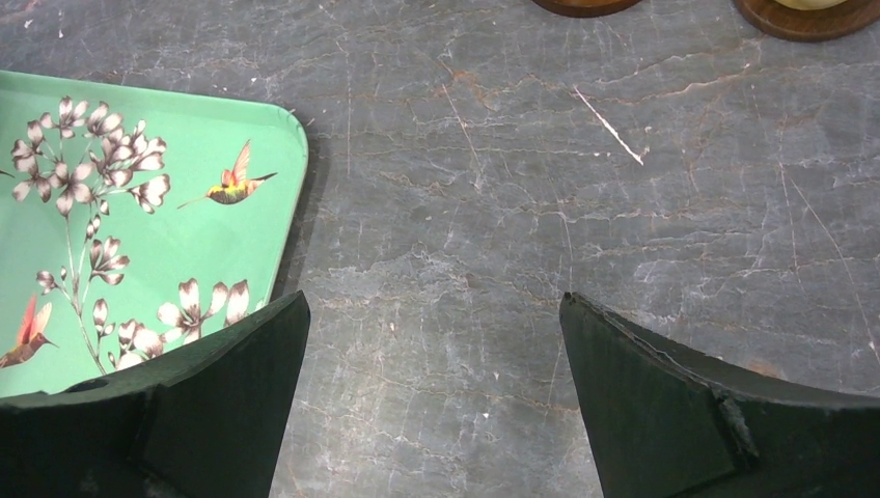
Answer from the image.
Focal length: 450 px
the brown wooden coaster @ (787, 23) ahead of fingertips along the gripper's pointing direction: 19.1 centimeters
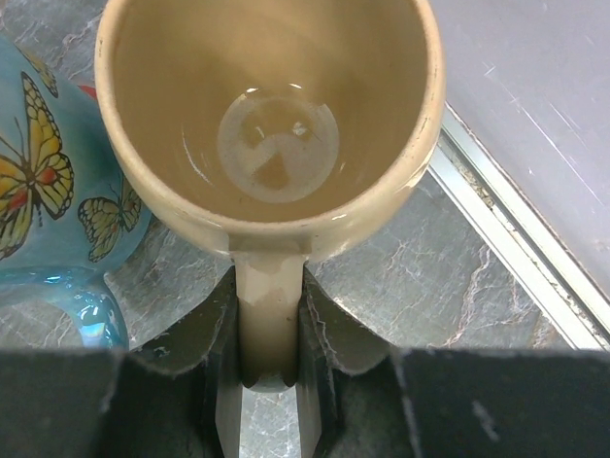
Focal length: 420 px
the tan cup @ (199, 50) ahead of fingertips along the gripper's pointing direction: 4.8 centimeters
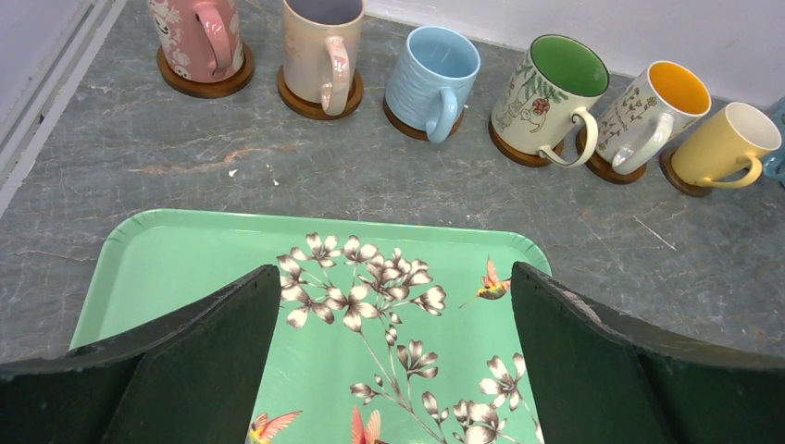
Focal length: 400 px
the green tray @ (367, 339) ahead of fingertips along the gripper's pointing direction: 7.6 centimeters
